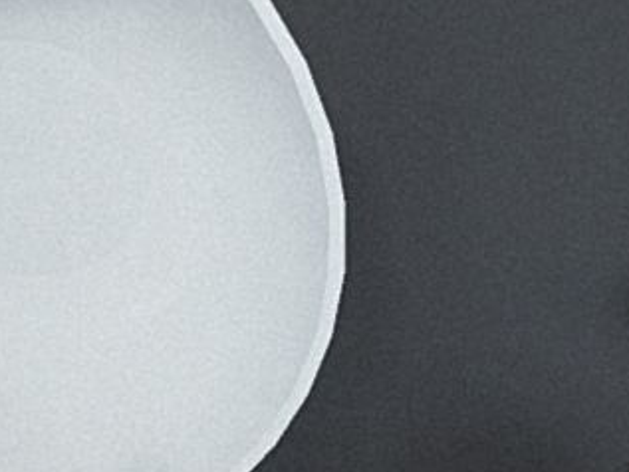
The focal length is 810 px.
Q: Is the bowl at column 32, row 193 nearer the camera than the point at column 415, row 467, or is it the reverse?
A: The bowl at column 32, row 193, I think.
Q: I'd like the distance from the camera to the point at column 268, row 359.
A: The depth is 18.6 centimetres.
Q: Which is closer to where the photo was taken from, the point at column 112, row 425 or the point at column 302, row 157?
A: The point at column 302, row 157, it seems.
